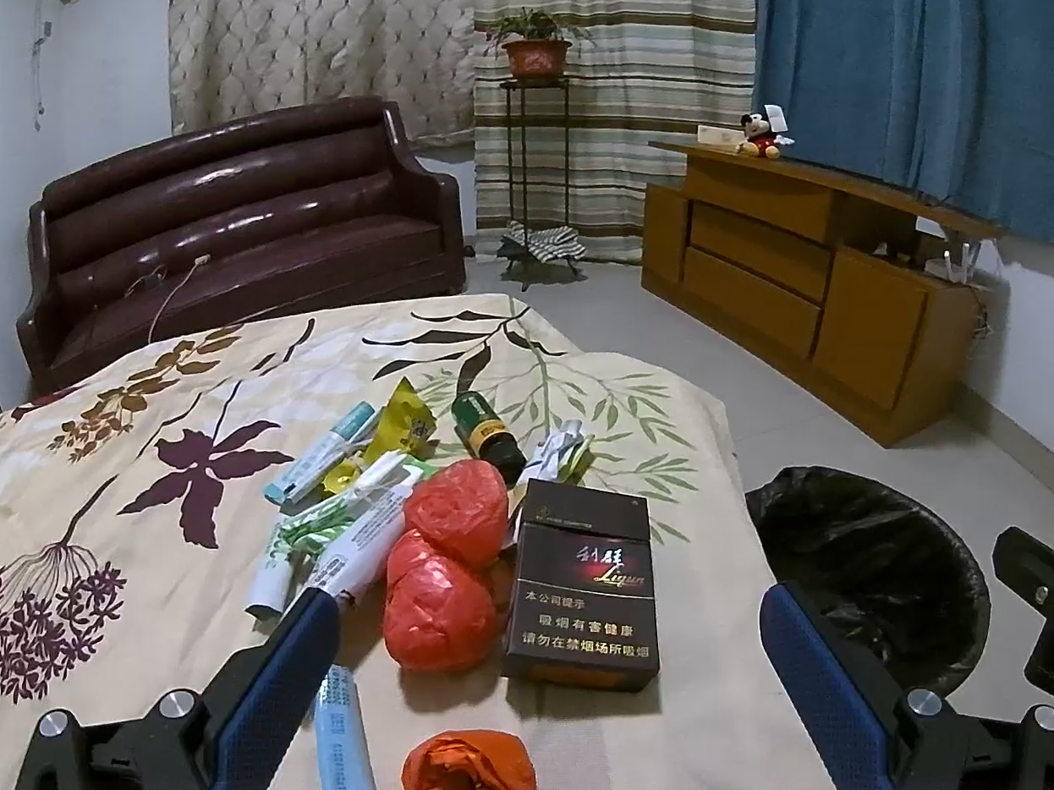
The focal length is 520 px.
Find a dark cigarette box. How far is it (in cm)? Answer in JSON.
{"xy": [580, 627], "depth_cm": 18.1}
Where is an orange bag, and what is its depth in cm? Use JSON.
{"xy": [467, 783], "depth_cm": 13.1}
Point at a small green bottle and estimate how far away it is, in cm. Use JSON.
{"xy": [481, 428], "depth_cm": 29.6}
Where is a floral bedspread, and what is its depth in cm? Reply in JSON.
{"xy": [693, 776], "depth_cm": 15.5}
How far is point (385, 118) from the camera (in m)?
2.13
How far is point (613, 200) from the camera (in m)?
2.33
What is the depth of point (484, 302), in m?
0.55
